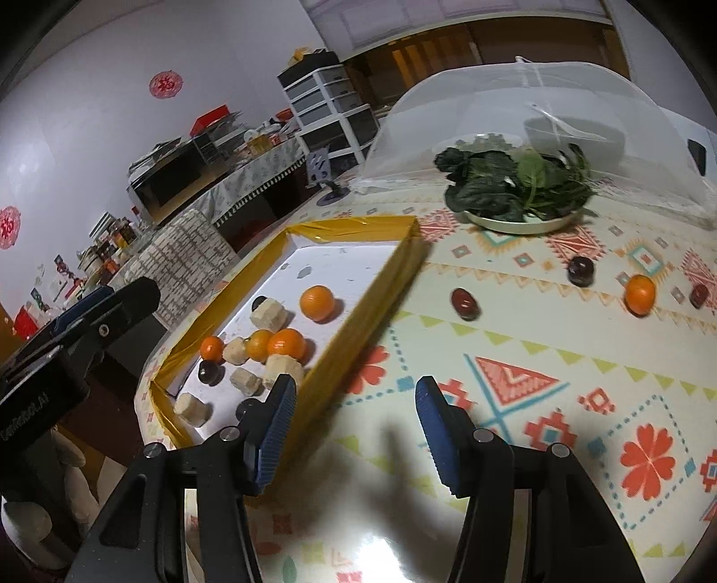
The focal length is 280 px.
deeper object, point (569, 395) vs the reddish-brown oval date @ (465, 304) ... The reddish-brown oval date @ (465, 304).
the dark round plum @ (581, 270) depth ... 0.170 m.
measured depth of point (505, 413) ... 0.149 m.
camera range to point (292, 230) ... 0.405 m.
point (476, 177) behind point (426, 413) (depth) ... 0.190 m.
